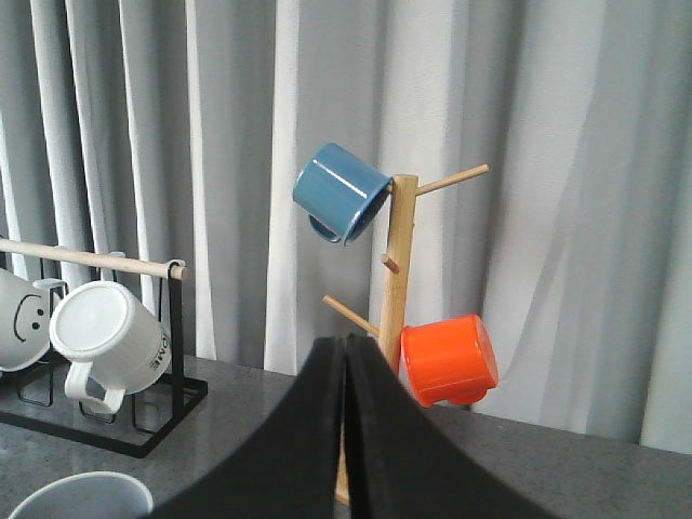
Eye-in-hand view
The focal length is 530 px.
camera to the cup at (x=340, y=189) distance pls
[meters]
approx. 0.46 m

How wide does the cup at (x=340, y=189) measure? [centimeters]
approx. 8 cm

